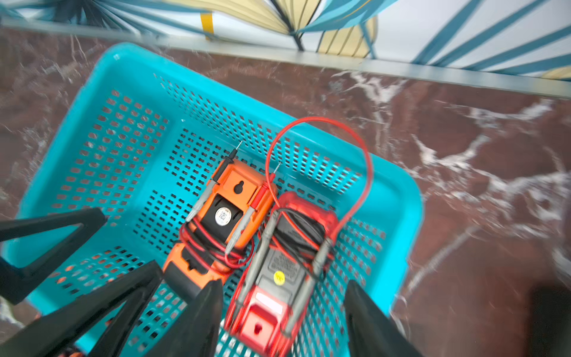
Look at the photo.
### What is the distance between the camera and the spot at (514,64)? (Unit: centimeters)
Roughly 26.2 centimeters.

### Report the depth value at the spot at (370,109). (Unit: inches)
Roughly 11.0 inches.

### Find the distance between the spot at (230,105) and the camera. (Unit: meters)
Roughly 0.198 meters.

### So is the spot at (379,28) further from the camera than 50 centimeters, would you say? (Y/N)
N.

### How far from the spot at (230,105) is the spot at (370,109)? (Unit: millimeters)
Roughly 193 millimeters.

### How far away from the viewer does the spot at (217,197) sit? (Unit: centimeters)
Roughly 25.2 centimeters.

